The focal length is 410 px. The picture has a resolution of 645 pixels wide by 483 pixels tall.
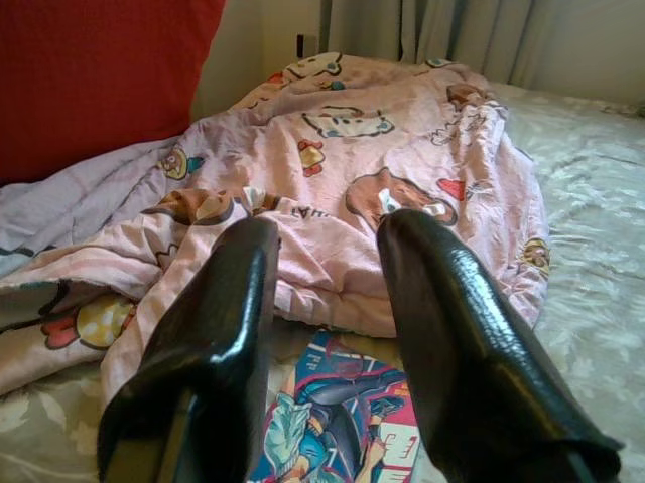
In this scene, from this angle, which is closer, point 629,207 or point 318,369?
point 318,369

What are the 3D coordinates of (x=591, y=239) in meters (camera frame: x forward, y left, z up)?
(0.684, -0.461, -0.004)

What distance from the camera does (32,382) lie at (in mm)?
412

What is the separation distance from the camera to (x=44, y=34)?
0.487 metres

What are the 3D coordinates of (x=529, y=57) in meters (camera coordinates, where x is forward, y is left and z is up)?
(1.268, -0.661, 0.564)

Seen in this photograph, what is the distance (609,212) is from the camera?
2.476 ft

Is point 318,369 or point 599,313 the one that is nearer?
point 318,369

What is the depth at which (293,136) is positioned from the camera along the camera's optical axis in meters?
0.858

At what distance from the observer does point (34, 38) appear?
482 mm

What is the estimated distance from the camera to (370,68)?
115.2 centimetres

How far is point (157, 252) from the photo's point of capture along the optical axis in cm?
49.6

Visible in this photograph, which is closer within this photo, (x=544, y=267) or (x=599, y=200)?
(x=544, y=267)

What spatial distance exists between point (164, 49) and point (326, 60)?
0.612m

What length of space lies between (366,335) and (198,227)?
0.777 ft

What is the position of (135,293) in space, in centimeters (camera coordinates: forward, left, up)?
(46.5, 20.8, -6.4)

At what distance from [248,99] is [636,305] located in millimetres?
917

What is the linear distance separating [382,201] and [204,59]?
424 millimetres

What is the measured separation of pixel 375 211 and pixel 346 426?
354 millimetres

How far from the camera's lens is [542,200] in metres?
0.720

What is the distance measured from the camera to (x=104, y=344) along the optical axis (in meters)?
0.427

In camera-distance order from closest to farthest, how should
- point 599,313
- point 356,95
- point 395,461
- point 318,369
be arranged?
point 395,461, point 318,369, point 599,313, point 356,95

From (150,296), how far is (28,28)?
34.0 cm

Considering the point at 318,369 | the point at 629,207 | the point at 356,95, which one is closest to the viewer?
the point at 318,369
